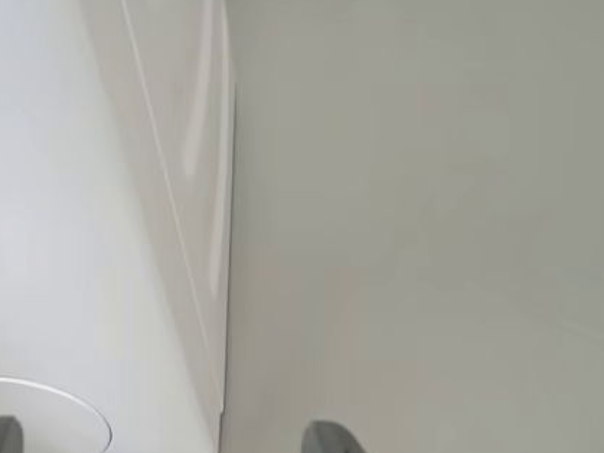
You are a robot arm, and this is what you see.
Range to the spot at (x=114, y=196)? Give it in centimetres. About 25.1 cm.
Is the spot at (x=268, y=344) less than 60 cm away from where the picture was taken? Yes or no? Yes.
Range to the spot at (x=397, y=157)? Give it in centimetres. About 58.9 cm.
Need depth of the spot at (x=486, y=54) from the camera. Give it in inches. About 26.2 in.
